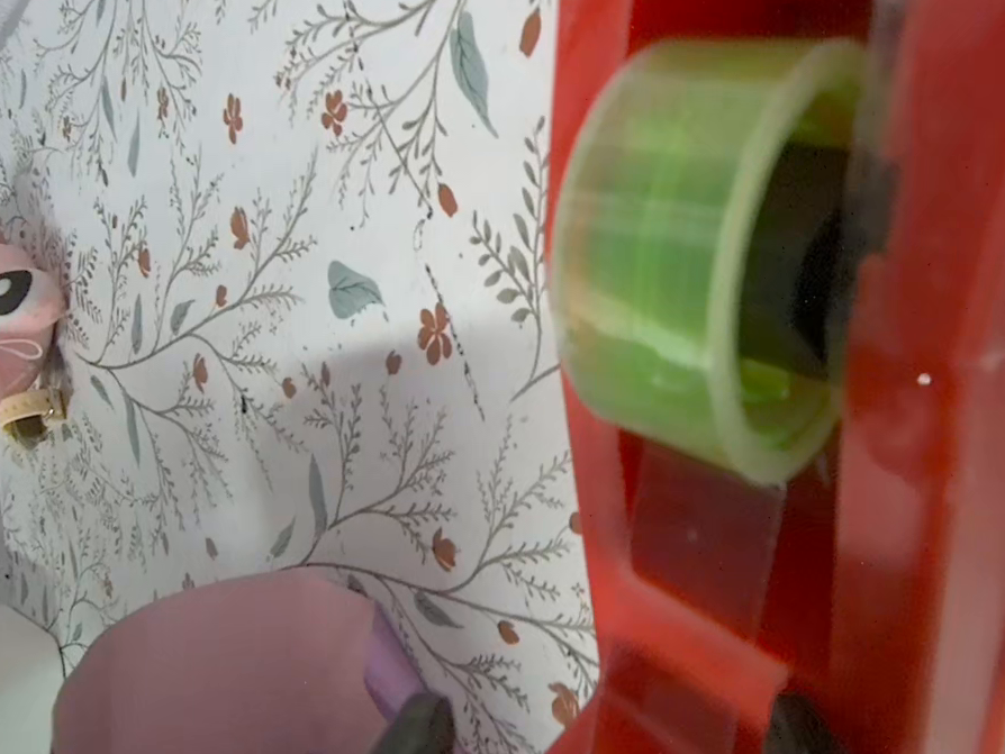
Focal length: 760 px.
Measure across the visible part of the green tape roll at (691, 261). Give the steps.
Actual size ≈ 2.8 cm
Edge pixels: (555, 246), (854, 265)
Apparent size = √((854 − 555)² + (265 − 246)²) = 300 px
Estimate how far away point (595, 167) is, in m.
0.071
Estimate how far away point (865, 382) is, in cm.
6.9
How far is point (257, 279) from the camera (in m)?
0.290
